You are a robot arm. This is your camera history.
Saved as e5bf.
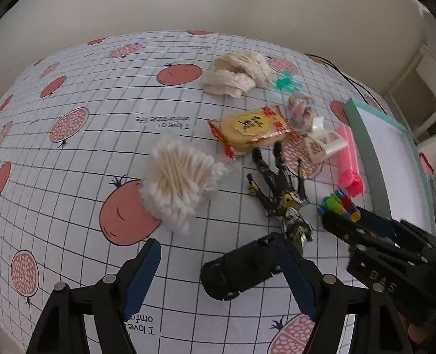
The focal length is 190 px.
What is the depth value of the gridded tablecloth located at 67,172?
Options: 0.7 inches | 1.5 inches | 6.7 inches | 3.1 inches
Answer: 6.7 inches
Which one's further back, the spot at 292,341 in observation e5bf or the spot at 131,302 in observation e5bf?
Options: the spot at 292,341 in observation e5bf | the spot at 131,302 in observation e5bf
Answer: the spot at 292,341 in observation e5bf
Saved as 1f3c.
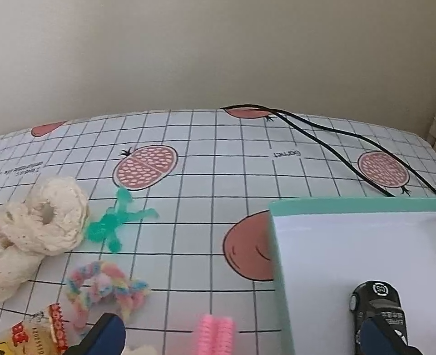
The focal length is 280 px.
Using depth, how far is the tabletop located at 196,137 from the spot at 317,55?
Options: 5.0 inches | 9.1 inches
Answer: 9.1 inches
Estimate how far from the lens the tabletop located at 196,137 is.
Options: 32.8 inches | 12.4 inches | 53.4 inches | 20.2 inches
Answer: 12.4 inches
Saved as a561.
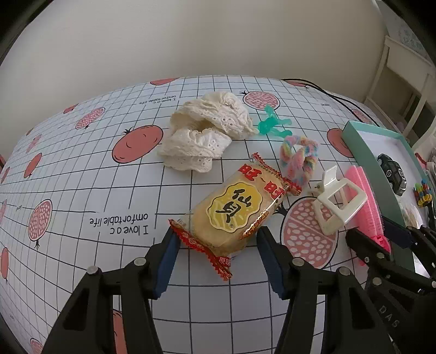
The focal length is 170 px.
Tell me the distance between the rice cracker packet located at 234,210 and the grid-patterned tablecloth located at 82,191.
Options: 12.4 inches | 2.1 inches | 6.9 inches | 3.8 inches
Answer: 6.9 inches
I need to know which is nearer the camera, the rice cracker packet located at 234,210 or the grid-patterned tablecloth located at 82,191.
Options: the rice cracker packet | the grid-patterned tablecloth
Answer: the rice cracker packet
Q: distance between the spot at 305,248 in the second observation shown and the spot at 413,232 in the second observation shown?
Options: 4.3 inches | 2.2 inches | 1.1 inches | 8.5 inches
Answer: 4.3 inches
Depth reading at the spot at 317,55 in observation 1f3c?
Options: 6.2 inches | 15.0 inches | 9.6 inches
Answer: 15.0 inches
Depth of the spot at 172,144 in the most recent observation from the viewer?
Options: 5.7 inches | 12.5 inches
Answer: 5.7 inches
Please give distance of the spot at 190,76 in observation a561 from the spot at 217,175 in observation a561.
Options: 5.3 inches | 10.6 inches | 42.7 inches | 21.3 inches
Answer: 10.6 inches
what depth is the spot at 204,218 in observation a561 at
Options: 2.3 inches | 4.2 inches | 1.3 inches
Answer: 4.2 inches
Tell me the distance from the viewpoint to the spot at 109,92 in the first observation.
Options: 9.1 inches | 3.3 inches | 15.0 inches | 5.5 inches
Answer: 9.1 inches
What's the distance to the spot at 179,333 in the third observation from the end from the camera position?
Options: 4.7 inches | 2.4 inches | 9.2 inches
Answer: 4.7 inches
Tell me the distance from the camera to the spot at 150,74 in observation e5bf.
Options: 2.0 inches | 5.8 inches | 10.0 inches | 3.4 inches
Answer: 10.0 inches
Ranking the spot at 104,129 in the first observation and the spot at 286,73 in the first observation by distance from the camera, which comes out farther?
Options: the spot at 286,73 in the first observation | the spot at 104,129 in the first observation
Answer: the spot at 286,73 in the first observation
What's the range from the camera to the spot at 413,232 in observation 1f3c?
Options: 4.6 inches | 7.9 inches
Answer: 7.9 inches
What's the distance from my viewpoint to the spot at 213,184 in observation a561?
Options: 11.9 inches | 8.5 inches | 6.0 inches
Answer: 6.0 inches
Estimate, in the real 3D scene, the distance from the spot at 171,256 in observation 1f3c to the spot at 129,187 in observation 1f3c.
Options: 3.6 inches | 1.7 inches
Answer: 3.6 inches
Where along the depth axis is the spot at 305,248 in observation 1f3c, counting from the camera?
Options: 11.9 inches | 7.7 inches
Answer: 7.7 inches
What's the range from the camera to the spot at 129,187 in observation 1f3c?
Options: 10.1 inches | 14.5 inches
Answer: 10.1 inches
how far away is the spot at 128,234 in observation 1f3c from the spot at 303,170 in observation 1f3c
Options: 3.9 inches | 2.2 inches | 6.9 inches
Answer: 6.9 inches
